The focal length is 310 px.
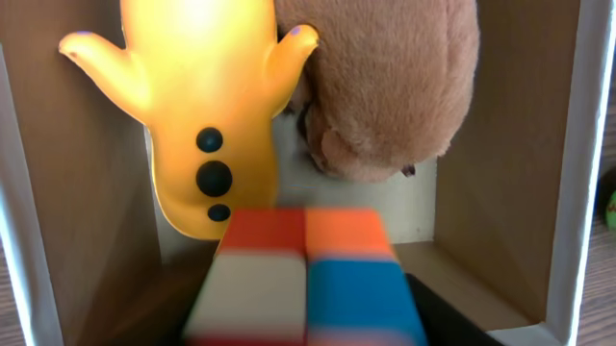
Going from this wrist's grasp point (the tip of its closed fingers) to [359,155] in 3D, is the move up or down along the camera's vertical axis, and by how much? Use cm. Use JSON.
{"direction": "up", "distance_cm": 4.2}

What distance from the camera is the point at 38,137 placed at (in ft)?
0.33

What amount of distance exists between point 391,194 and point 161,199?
13.7 centimetres

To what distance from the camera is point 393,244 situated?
0.691ft

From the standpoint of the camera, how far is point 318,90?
0.14 metres

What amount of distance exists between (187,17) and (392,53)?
7.8 cm

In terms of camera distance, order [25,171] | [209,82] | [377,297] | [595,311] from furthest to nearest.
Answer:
[595,311]
[209,82]
[25,171]
[377,297]

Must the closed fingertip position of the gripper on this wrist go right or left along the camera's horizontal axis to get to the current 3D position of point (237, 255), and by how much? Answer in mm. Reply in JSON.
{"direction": "left", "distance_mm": 18}

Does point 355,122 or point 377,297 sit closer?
point 377,297

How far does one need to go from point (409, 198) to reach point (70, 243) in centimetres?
18.0

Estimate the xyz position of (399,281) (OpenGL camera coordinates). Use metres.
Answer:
(0.022, -0.026, -0.076)

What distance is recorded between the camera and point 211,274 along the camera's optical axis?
0.08 metres

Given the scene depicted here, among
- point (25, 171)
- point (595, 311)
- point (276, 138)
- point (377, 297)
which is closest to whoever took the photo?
point (377, 297)

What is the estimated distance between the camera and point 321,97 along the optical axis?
0.14m

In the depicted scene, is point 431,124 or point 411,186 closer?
point 431,124

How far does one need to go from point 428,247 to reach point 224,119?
158mm

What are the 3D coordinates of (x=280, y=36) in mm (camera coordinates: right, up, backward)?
(-13, 61, -138)

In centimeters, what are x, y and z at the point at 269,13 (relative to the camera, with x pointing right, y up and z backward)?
(-1.6, 6.6, -12.8)

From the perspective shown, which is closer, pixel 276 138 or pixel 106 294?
pixel 106 294

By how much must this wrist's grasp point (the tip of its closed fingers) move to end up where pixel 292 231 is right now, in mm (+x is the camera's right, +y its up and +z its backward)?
(-4, 17, 2)

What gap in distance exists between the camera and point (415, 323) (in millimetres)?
65

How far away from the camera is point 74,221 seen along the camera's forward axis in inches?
4.56

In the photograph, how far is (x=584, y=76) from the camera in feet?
0.34

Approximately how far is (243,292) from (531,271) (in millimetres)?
124

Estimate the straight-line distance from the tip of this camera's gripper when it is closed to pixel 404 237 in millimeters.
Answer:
134

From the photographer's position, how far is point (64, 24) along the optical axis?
0.12m

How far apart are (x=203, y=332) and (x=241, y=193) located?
0.230ft
